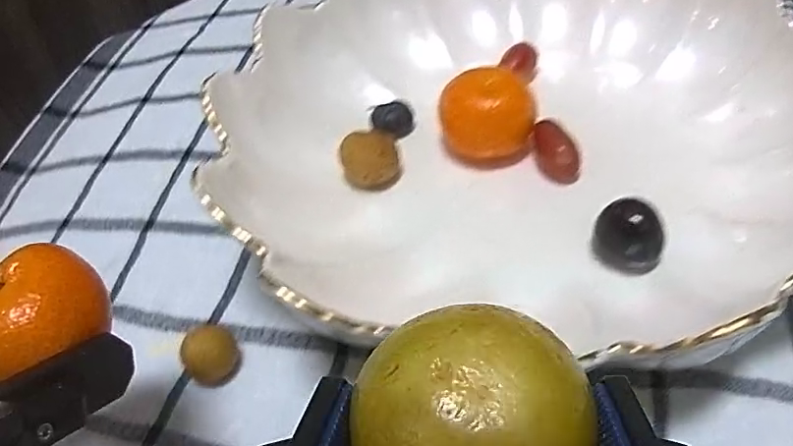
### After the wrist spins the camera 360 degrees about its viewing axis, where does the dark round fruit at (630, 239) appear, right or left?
right

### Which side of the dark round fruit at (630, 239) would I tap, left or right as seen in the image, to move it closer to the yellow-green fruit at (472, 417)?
right

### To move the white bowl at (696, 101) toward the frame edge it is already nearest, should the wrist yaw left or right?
left

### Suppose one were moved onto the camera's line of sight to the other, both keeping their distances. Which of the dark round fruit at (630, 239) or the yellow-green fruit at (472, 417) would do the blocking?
the yellow-green fruit

